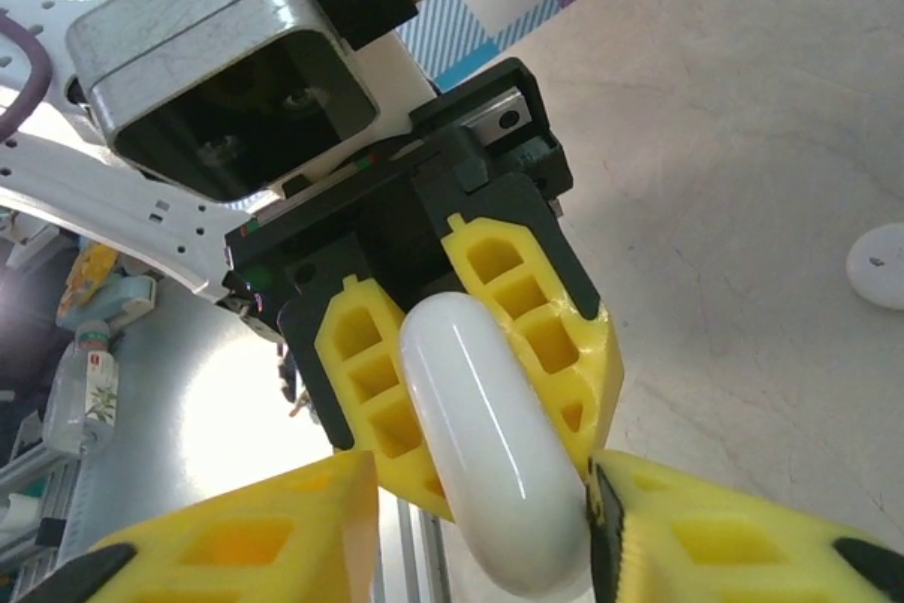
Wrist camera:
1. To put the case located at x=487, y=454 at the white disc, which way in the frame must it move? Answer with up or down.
up
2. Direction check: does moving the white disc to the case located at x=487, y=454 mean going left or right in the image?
left
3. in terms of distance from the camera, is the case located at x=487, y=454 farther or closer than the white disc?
closer
